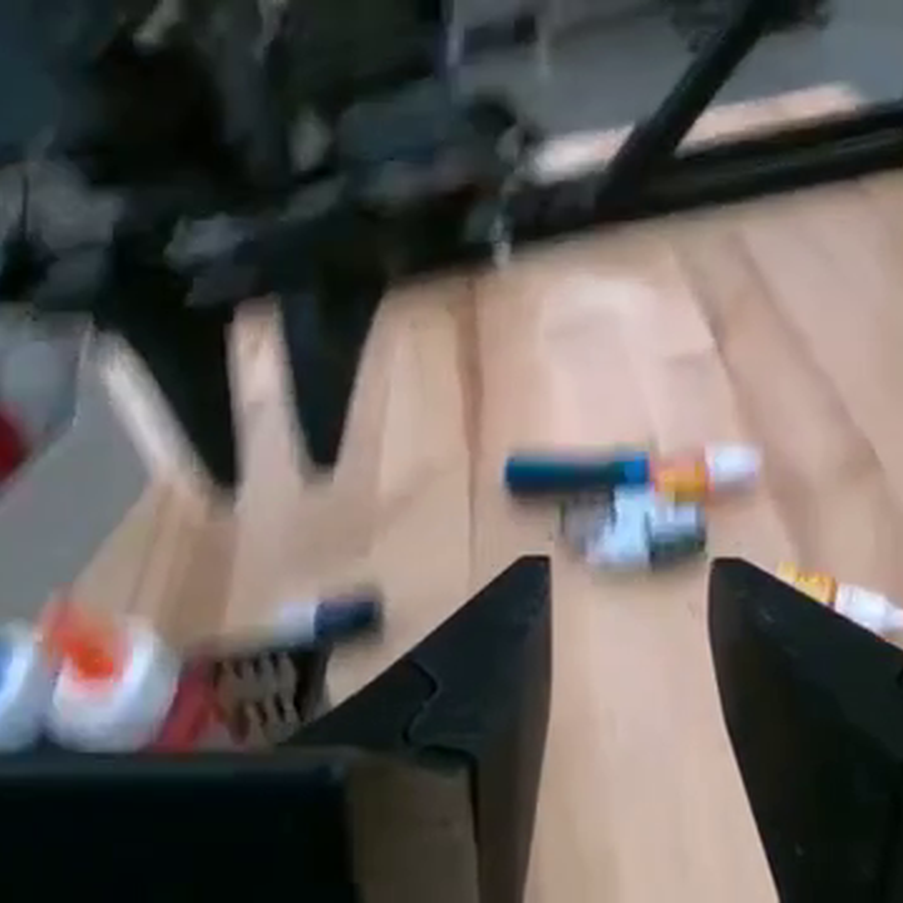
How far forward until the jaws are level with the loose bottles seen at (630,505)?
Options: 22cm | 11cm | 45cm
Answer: 22cm
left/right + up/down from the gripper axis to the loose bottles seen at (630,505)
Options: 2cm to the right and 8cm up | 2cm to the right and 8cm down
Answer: 2cm to the right and 8cm down
